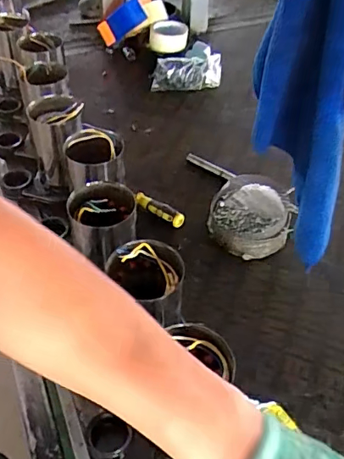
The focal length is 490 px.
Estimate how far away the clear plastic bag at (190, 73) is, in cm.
118.7
